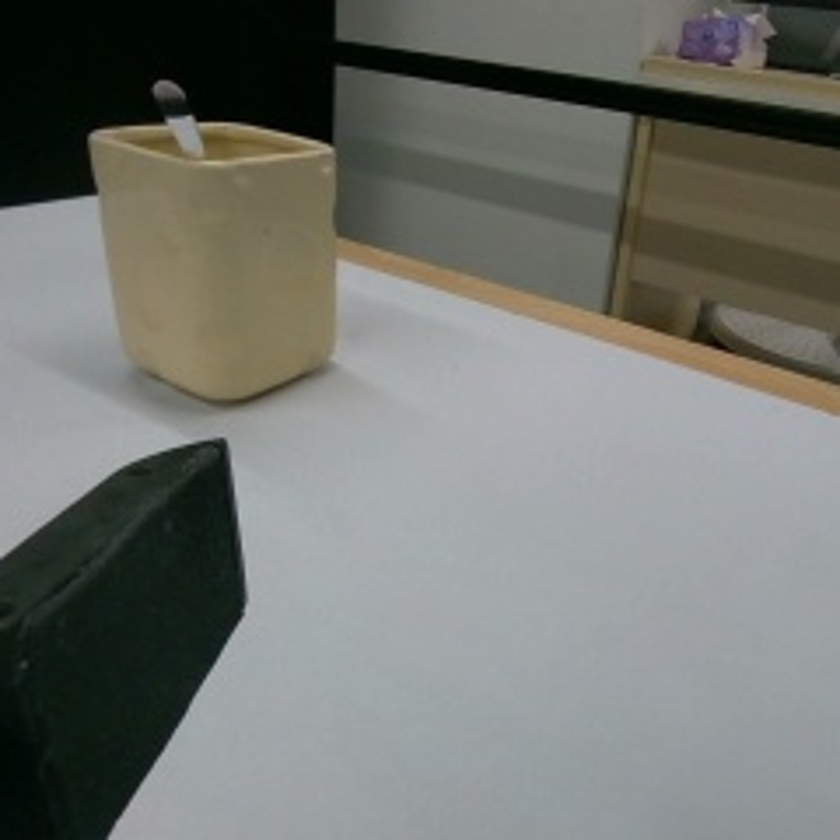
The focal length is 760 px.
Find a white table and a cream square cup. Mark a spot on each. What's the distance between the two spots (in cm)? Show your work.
White table: at (540, 526), depth ≈ 28.9 cm
Cream square cup: at (218, 264), depth ≈ 30.7 cm
Offset across the image ≈ 16.6 cm
Depth offset = 30.7 - 28.9 = 1.8 cm
Straight-line distance = √(offset across the image² + depth offset²) = √(16.6² + 1.8²) = 16.7 cm
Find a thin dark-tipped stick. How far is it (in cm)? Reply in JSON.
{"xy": [173, 117], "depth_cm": 27.6}
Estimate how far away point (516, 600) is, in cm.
25.1
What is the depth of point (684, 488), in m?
0.323
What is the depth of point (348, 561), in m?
0.260
